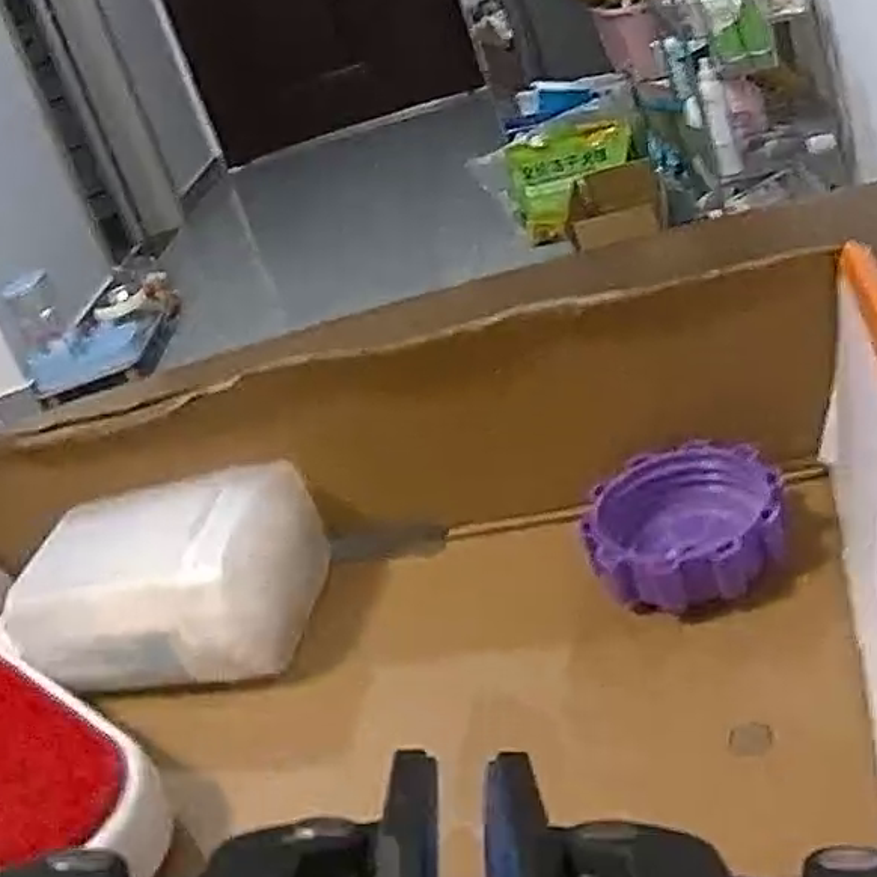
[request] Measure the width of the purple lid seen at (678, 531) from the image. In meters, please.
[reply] About 0.051 m.
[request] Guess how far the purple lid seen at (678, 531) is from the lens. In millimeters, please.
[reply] About 282 mm.
